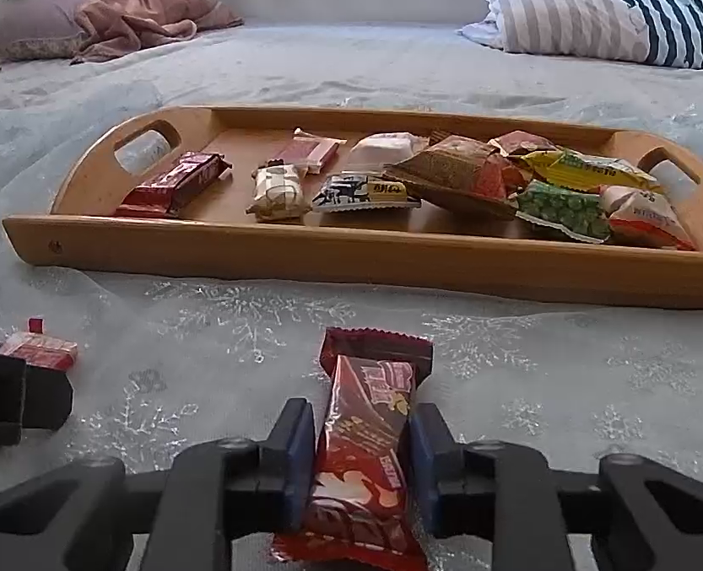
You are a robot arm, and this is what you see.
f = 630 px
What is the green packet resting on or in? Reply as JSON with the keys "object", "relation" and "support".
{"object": "green packet", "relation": "in", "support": "wooden tray"}

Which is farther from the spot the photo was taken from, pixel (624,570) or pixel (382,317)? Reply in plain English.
Pixel (382,317) is more distant.

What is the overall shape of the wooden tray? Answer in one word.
Rectangular

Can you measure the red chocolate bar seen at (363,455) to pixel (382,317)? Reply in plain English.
I'd say 11.6 cm.

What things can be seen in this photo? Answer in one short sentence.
There is a wooden tray of wrapped snacks, a red packet between dark gripper jaws, a pale cloth with snowflake patterns, and some fabric items at the back.

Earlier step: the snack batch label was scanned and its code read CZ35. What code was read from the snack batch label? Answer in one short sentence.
The snack batch label's code was CZ35.

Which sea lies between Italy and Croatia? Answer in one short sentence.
The Adriatic Sea lies between Italy and Croatia.

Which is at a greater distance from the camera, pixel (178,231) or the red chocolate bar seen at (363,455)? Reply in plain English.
Pixel (178,231) sits farther back.

